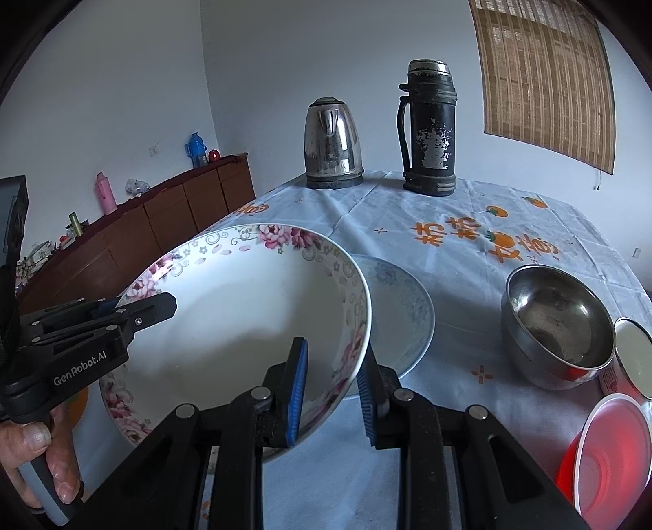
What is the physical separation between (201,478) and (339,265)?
5.12 inches

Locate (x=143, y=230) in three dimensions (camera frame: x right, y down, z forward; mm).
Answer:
(-1397, -379, 1483)

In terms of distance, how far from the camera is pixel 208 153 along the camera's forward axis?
87.75 inches

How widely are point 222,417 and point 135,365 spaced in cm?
10.5

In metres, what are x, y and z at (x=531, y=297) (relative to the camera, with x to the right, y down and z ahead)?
(0.200, 0.017, 0.186)

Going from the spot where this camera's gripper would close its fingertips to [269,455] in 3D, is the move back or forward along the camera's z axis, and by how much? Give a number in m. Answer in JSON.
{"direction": "back", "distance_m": 0.061}

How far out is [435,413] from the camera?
0.209 feet

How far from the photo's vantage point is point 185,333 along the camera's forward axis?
15.2cm

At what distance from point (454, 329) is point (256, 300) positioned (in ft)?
0.597

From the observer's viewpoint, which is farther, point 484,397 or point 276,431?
point 484,397

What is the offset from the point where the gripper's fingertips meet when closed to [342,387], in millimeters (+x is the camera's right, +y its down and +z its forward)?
(4, 5, -37)

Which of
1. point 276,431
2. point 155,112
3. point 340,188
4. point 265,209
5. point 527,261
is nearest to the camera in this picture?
point 276,431

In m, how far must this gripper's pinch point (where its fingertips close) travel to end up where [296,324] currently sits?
0.034

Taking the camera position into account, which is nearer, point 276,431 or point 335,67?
point 276,431

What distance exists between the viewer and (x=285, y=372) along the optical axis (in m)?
0.090

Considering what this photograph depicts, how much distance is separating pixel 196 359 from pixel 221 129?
9.351 ft

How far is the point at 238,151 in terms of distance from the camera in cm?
225.8

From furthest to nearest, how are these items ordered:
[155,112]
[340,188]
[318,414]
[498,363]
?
[155,112], [340,188], [498,363], [318,414]

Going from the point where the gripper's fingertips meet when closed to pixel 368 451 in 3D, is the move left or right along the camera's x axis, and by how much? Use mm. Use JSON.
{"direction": "right", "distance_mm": 26}

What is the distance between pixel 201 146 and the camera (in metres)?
2.018

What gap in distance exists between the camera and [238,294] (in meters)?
0.174

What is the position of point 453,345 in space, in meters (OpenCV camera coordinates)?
(0.114, 0.058, 0.203)

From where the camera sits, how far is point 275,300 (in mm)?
168

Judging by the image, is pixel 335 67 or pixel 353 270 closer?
pixel 353 270

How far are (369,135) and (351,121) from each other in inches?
51.90

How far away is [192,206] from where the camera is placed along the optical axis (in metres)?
1.845

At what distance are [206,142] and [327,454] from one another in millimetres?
2918
